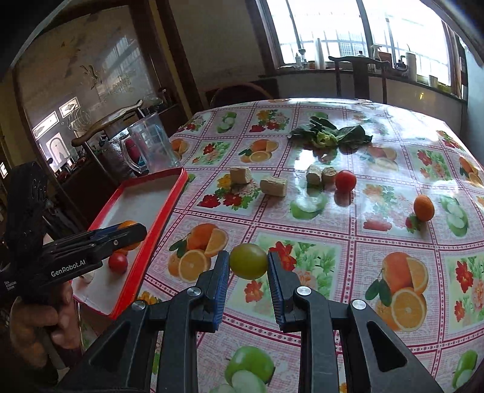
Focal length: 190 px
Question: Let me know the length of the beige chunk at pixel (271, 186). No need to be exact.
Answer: I'd say 4 centimeters.

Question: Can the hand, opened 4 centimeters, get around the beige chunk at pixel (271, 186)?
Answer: yes

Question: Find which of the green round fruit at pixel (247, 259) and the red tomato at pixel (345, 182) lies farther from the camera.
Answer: The red tomato is farther.

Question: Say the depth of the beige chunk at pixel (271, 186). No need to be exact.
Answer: About 25 centimeters from the camera.

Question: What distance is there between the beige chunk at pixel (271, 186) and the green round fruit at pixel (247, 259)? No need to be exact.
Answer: The distance is about 16 centimeters.

